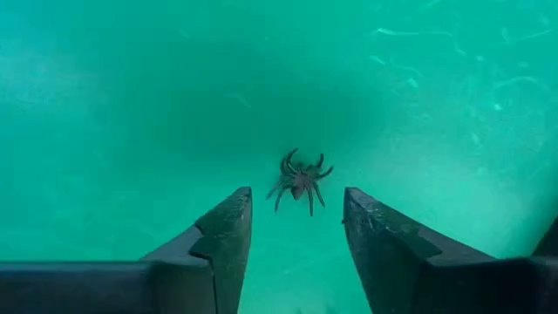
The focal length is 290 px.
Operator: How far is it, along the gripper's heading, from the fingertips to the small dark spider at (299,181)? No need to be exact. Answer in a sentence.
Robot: Looking down the gripper's axis, the fingertips are behind the small dark spider at (299,181) by 3 cm.
